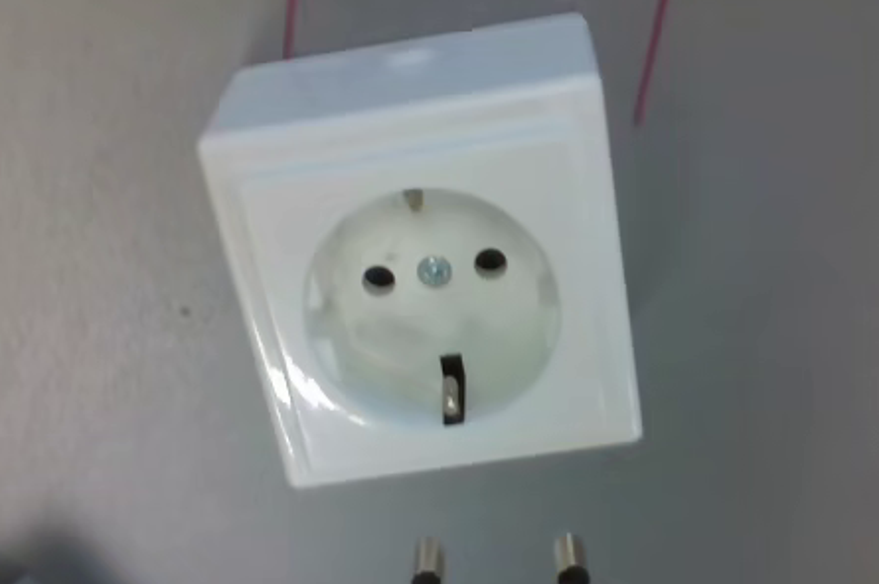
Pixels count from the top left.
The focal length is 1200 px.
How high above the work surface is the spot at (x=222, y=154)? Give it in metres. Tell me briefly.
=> The spot at (x=222, y=154) is 0.049 m above the work surface.
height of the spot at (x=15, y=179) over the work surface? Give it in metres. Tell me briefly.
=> Measured up from the work surface, the spot at (x=15, y=179) is at 0.000 m.
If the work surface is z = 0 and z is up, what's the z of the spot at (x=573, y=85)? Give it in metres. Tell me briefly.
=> Measured up from the work surface, the spot at (x=573, y=85) is at 0.048 m.
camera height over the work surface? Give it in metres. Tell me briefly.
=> The lens's height over the work surface is 0.225 m.
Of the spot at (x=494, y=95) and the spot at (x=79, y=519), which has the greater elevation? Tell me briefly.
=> The one that's higher is the spot at (x=494, y=95).
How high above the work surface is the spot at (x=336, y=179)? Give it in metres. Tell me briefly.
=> Relative to the work surface, the height of the spot at (x=336, y=179) is 0.051 m.
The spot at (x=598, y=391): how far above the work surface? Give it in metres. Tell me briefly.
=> The spot at (x=598, y=391) is 0.051 m above the work surface.
